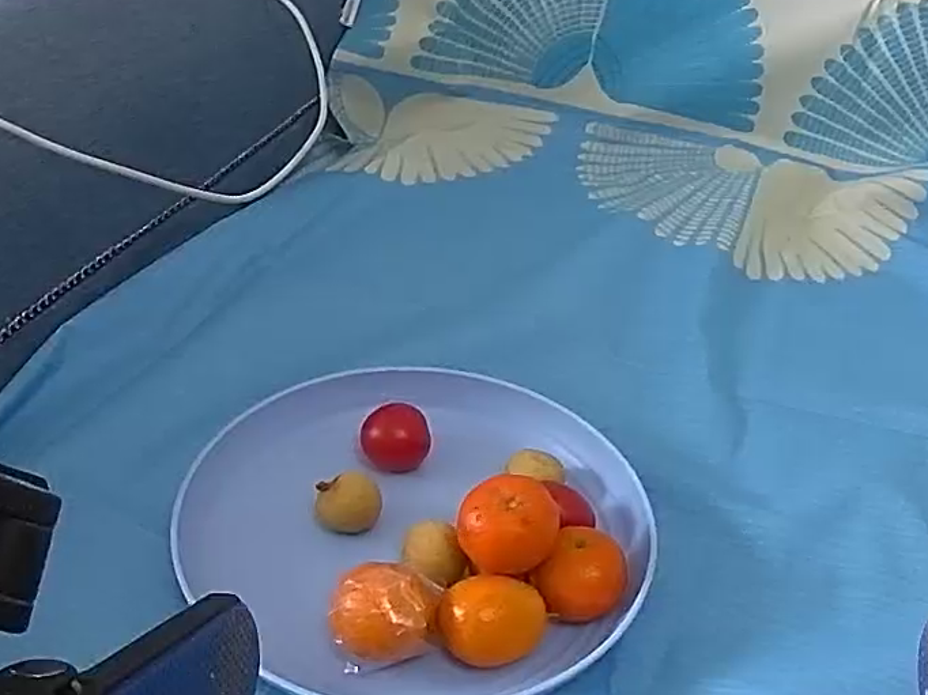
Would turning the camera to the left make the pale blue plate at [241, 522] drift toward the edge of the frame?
no
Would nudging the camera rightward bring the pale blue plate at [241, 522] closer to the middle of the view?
no
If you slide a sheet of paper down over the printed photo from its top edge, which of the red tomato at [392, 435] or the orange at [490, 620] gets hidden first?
the red tomato
